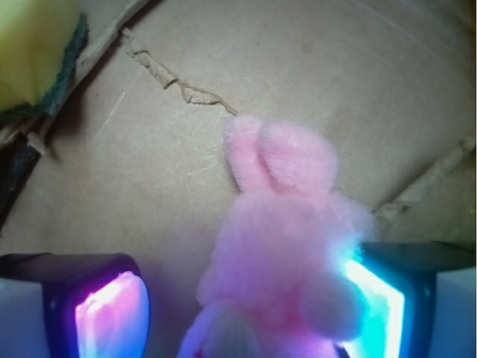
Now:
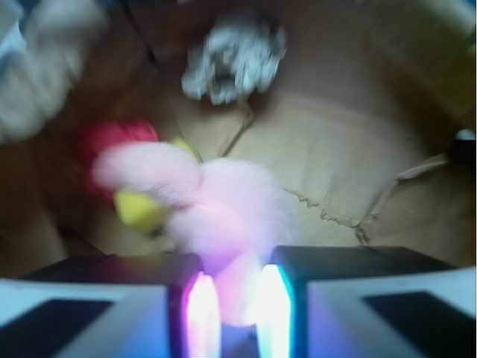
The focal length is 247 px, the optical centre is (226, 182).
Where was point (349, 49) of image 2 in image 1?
out of view
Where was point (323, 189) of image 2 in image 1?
[313, 128]
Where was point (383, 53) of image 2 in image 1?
out of view
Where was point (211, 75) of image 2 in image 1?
out of view
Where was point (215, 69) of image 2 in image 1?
out of view
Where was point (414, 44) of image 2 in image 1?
out of view
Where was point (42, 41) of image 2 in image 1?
out of view
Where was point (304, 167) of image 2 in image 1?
[286, 76]
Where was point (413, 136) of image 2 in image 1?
out of view
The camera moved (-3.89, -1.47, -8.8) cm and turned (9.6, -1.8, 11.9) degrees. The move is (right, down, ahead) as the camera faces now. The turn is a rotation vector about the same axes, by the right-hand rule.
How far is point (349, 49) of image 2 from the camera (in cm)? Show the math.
In image 1: out of view, so can't triangulate
Estimated depth: about 15.5 cm
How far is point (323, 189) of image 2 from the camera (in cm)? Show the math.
In image 1: (313, 128)
Lens distortion: small
Corrected for the turn = (313, 128) rotated by (-9.6, 1.8, -11.9) degrees = (311, 152)
Parallax in y = 152 - 189 = -37 px
Pixels from centre = 152 - 182 = -30 px
Depth = (focal length * move down - pixels from centre * move ahead) / parallax = (247 * (-1.47) - (-30) * (-8.8)) / (-37) = (-363.09 - 264) / (-37) = -627.09 / (-37) = 16.9 cm
